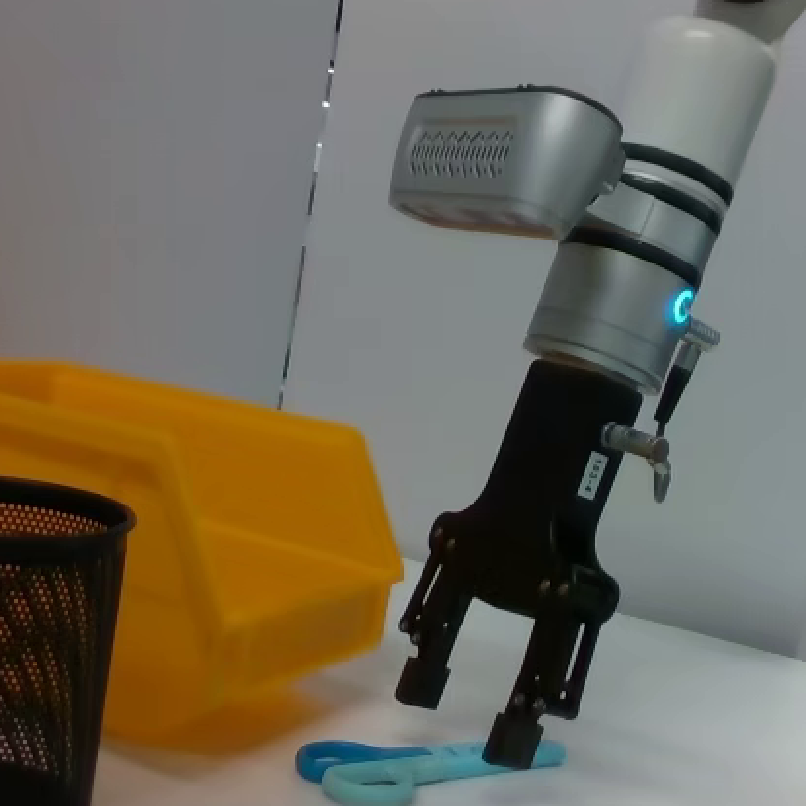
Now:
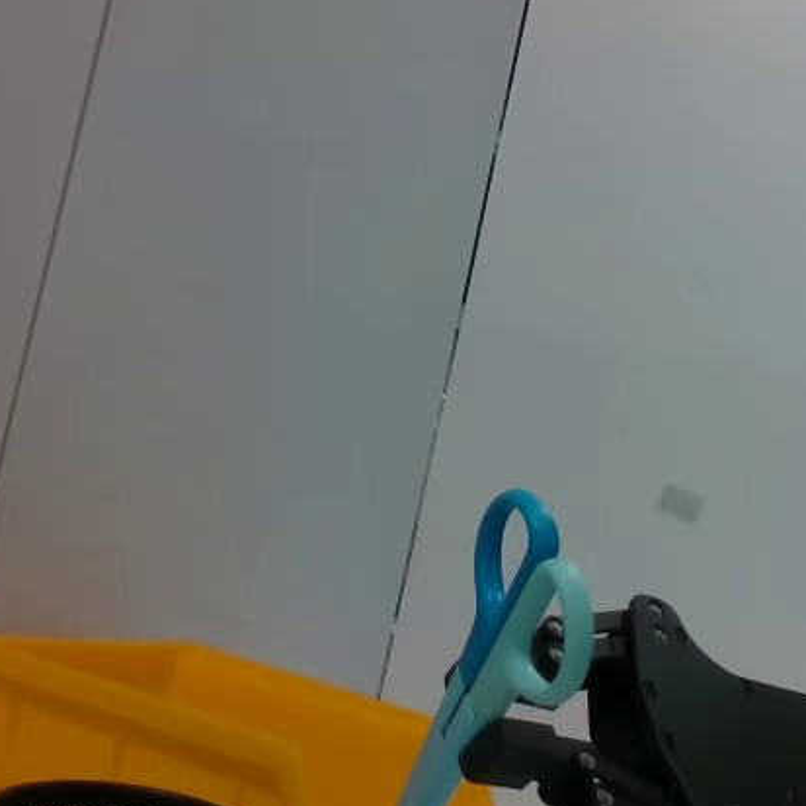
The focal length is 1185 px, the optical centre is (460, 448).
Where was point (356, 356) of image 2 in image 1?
[223, 58]
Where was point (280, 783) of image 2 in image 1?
[156, 473]
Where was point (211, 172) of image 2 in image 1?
out of view
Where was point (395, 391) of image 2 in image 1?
[270, 99]
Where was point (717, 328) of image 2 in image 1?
[607, 22]
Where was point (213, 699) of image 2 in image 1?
[95, 414]
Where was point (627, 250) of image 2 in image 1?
out of view
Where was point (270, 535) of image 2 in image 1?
[145, 254]
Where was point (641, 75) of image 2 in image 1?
out of view
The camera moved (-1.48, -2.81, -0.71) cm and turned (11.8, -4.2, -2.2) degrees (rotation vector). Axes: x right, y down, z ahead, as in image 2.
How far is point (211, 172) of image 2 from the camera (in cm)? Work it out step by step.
Match in image 1: out of view, so can't triangulate
Depth ≈ 64.8 cm
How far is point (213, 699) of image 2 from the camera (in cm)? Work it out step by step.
Match in image 1: (95, 414)
Lens distortion: small
Corrected for the turn = (95, 414) rotated by (-11.8, 4.2, 2.2) degrees = (181, 646)
Parallax in y = 646 - 699 = -53 px
Pixels from centre = 646 - 448 = 198 px
Depth = (focal length * move down - pixels from centre * move ahead) / parallax = (1185 * (-2.81) - 198 * (-0.71)) / (-53) = (-3329.85 - (-140.58)) / (-53) = -3189.27 / (-53) = 60.2 cm
